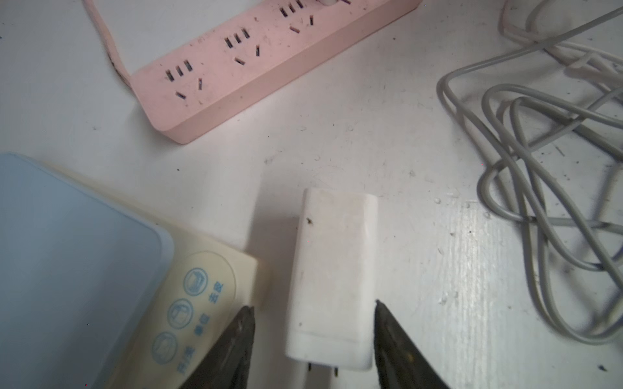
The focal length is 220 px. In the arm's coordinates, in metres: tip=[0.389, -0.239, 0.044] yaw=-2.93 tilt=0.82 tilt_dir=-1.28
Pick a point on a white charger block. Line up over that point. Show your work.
White charger block: at (333, 269)
Where the gripper would land: (310, 313)
Gap right in the image ~ 0.011 m
Gap up in the image ~ 0.016 m
Image right, in the arm's axes = (cos(yaw), sin(yaw)) = (cos(-2.93), sin(-2.93)) = (-0.978, -0.210)
Image up, in the arm's axes = (-sin(yaw), cos(yaw)) = (0.210, -0.978)
Move = gap right * image right + gap up * image up = 0.011 * (-0.978, -0.210) + 0.016 * (0.210, -0.978) = (-0.007, -0.018) m
Goal = tip + move = (0.389, -0.239) + (-0.007, -0.018) = (0.382, -0.257) m
Length of the move = sqrt((-0.007)**2 + (-0.018)**2) = 0.019 m
Lined up already (within 0.02 m)? 0.019 < 0.02, so yes
